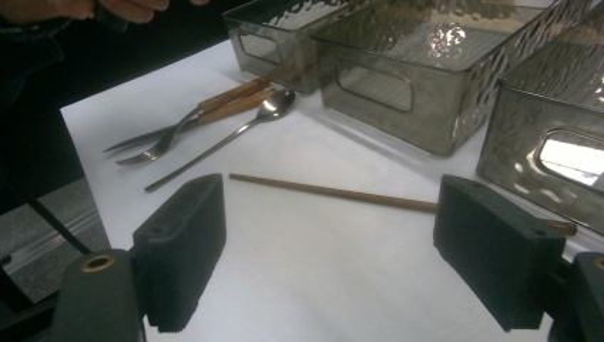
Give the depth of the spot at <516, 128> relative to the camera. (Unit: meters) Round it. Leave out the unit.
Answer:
0.19
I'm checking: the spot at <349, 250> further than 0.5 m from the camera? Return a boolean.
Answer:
False
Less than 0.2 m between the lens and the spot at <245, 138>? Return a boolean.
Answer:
False
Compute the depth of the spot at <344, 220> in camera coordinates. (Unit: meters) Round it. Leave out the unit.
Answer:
0.23
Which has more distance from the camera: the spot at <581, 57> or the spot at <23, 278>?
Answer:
spot at <23, 278>
